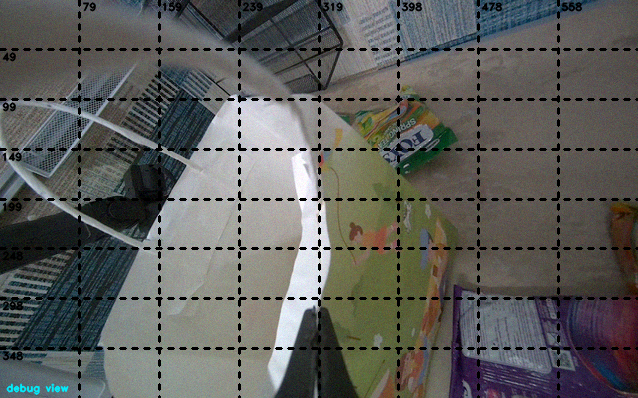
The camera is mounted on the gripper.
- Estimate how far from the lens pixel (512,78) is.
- 0.321 m
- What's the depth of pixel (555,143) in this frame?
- 0.258 m
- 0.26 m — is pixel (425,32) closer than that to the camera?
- No
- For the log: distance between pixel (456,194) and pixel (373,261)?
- 0.214 m
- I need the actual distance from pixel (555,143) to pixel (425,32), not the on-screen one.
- 0.312 m
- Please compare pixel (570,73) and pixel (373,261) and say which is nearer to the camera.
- Pixel (373,261)
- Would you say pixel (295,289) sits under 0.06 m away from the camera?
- No
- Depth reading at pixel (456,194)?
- 0.300 m
